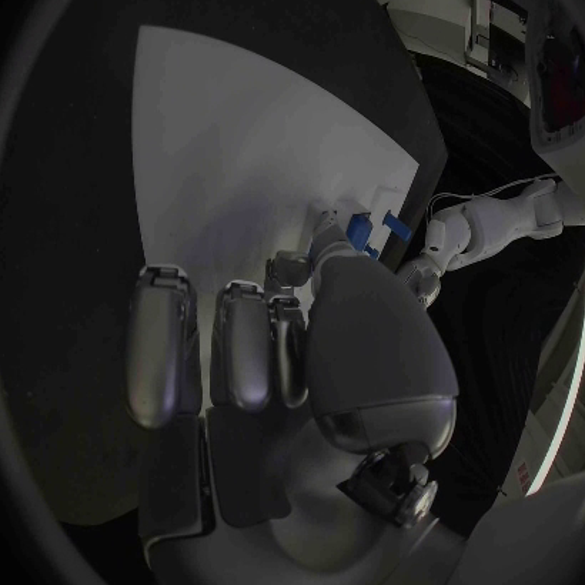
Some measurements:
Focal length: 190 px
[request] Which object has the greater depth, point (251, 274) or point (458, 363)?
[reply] point (458, 363)
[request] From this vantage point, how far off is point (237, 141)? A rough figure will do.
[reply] roughly 82 mm
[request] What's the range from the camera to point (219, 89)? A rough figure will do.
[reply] roughly 61 mm
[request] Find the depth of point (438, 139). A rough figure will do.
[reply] roughly 297 mm
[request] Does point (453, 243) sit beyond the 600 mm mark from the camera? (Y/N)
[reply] N
